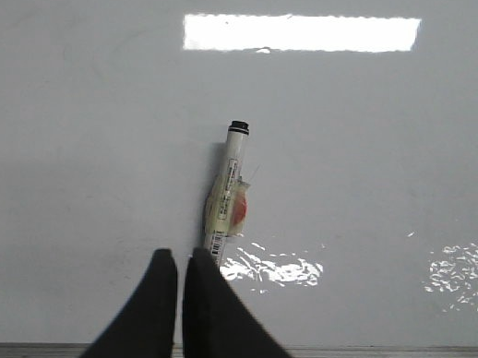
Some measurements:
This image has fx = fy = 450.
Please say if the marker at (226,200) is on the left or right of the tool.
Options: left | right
right
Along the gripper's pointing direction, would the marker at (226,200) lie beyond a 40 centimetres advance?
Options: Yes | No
No
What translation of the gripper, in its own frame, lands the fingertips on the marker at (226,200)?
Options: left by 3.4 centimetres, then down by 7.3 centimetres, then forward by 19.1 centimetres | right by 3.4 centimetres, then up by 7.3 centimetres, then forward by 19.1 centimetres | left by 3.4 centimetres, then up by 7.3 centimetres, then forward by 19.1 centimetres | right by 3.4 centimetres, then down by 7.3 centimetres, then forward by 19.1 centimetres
right by 3.4 centimetres, then down by 7.3 centimetres, then forward by 19.1 centimetres
